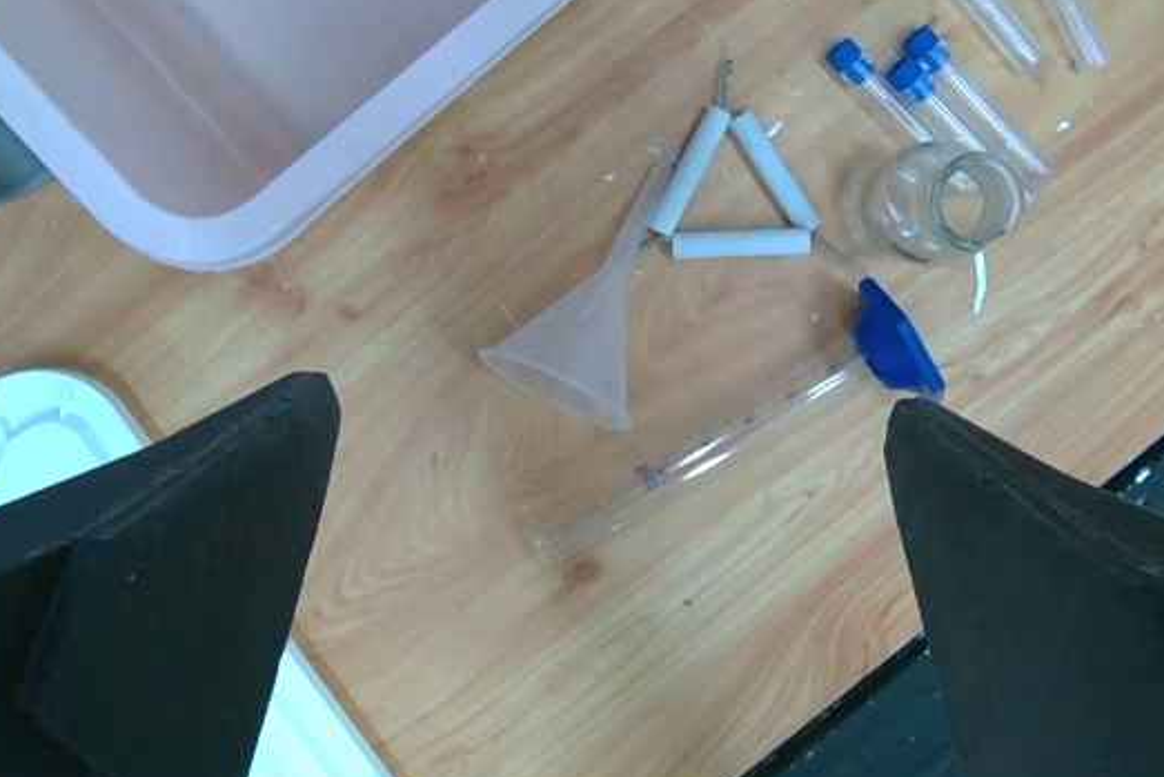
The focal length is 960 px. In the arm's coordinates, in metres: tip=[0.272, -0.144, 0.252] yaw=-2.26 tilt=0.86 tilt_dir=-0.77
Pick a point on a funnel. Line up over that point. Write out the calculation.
Funnel: at (557, 357)
Going straight down, the gripper lands at: (562, 323)
Error right in the image ≈ -0.002 m
Error up in the image ≈ -0.012 m
Image right, in the arm's axes = (cos(yaw), sin(yaw)) = (cos(-2.26), sin(-2.26)) = (-0.636, -0.772)
Image up, in the arm's axes = (-sin(yaw), cos(yaw)) = (0.772, -0.636)
Move = error right × image right + error up × image up = -0.002 × (-0.636, -0.772) + (-0.012) × (0.772, -0.636) = (-0.008, 0.009) m
New position = tip + move = (0.272, -0.144) + (-0.008, 0.009) = (0.264, -0.135) m
Length of the move = √((-0.008)² + 0.009²) = 0.012 m
Lined up already (within 0.02 m)? 0.012 < 0.02, so yes
